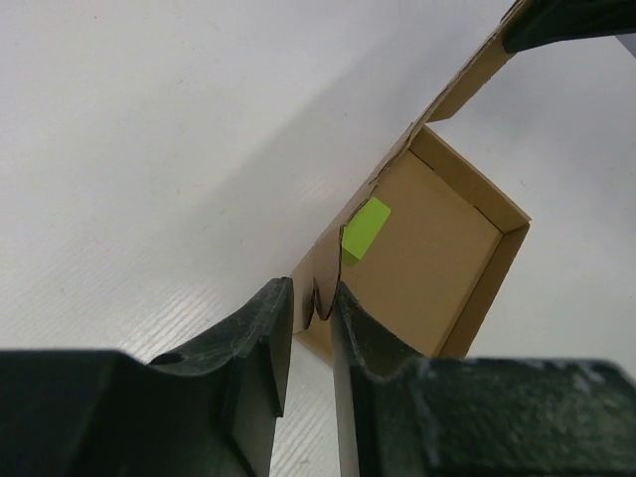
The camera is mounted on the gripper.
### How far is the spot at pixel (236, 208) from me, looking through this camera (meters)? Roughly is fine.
0.29 meters.

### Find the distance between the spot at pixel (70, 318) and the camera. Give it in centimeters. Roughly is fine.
24 centimeters.

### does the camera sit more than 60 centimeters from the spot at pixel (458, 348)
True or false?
False.

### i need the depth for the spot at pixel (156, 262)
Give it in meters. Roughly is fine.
0.27 meters.

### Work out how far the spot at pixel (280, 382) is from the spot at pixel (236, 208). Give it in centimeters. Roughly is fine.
20 centimeters.

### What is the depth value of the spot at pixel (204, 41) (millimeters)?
320 millimeters.

